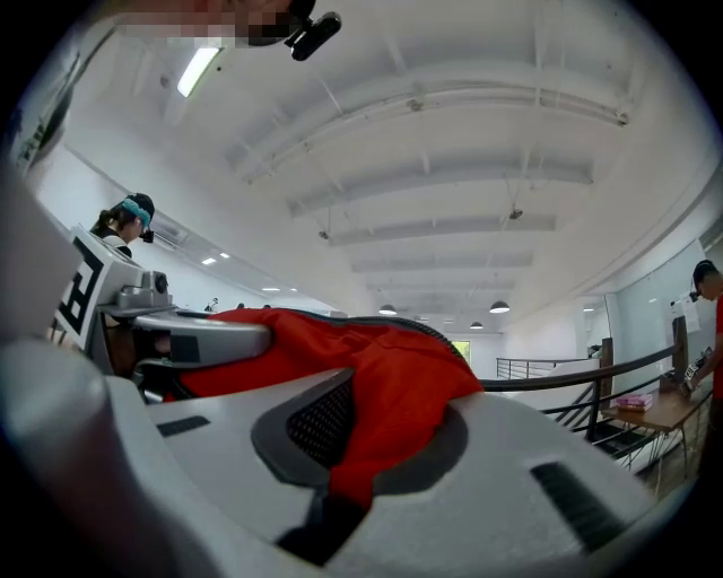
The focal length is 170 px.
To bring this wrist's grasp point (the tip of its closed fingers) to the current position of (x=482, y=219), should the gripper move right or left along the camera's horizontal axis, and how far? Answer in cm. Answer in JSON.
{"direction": "right", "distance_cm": 243.2}

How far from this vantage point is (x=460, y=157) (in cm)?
188.3

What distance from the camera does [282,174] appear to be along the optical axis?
2.493 meters

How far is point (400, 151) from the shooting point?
6.586 ft

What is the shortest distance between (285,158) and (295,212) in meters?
1.417

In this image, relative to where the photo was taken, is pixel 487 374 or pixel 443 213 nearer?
pixel 443 213

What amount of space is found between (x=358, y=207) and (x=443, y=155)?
71.98 inches

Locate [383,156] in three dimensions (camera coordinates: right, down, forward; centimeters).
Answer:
(28.9, -184.8, 211.6)

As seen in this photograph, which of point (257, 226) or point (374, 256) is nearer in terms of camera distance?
point (257, 226)

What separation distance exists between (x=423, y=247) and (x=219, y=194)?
14.663 feet

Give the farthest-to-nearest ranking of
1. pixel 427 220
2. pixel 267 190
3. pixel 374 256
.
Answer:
pixel 374 256 > pixel 427 220 > pixel 267 190

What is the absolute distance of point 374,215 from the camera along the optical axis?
3.429 meters

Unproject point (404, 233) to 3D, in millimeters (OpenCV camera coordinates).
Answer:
(949, -1165, 3750)

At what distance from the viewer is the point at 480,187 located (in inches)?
89.39

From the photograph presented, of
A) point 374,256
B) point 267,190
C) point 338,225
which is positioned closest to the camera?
point 267,190

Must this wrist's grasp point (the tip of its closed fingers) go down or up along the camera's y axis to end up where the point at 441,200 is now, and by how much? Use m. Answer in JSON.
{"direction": "up", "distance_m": 1.572}

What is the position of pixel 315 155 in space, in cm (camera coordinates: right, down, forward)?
(-72.4, -195.1, 216.5)

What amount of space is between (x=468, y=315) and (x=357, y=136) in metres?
7.269

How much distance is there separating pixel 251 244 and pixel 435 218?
3.688 metres

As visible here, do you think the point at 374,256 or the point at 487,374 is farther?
the point at 487,374

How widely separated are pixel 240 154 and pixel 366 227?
288.0 centimetres

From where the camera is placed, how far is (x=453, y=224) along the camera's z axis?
3.312 metres

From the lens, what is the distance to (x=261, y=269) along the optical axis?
10.322ft

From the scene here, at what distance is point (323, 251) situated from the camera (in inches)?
178.60

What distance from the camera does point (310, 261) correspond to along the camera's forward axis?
421.4 cm

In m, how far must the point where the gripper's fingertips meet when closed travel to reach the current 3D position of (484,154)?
2.973

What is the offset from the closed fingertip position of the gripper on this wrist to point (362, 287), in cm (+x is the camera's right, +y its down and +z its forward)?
(-5.1, 8.0, 634.7)
